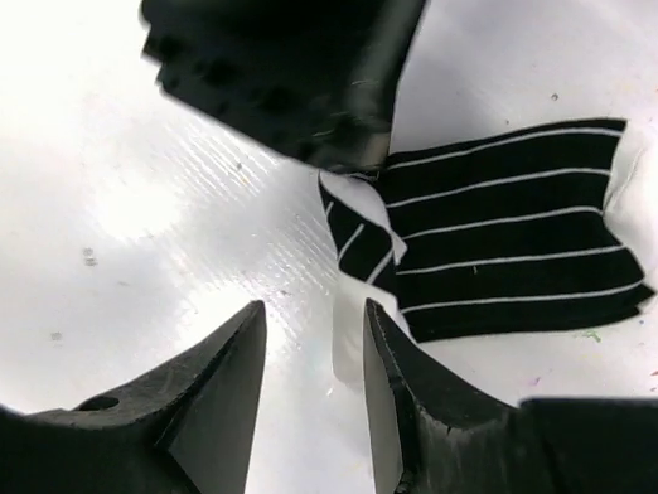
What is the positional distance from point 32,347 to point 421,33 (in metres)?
0.235

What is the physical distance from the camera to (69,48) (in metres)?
0.247

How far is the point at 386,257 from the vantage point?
0.190 m

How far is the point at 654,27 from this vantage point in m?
0.213

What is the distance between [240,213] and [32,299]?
0.111m

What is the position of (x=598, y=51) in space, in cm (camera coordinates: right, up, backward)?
(11.7, 8.5, -21.5)

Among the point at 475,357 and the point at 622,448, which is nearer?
the point at 622,448

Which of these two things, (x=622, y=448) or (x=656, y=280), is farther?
(x=656, y=280)

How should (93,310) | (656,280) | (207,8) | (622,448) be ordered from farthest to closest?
(93,310) > (656,280) > (207,8) > (622,448)

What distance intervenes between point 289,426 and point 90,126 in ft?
0.563

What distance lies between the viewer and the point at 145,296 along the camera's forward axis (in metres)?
0.231

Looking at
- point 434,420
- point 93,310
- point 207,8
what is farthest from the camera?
point 93,310

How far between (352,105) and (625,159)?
15.8 centimetres

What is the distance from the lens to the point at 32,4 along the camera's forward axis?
9.91 inches

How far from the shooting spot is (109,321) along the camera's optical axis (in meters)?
0.232

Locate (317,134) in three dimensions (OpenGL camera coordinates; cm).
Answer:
(-0.3, 2.6, -11.4)

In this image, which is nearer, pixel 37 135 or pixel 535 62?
pixel 535 62

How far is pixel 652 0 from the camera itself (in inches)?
8.41

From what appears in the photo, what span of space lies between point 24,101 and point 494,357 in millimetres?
256

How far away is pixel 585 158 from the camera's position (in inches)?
8.15

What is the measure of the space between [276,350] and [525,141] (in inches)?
5.56

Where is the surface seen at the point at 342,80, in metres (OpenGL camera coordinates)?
(0.003, 0.037, -0.109)

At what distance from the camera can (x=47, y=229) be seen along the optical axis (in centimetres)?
24.0
